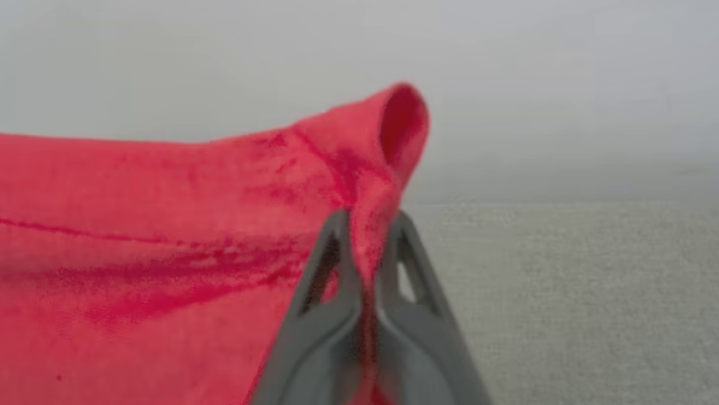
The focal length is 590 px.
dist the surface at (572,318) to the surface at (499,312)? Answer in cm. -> 3.7 cm
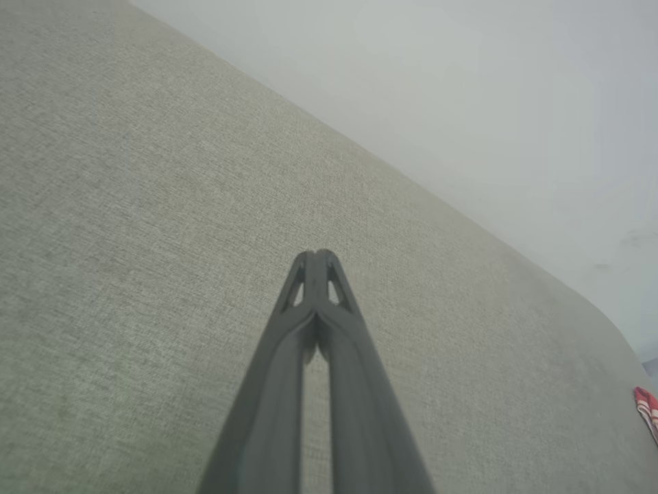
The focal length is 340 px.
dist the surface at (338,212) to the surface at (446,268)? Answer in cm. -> 12.9 cm
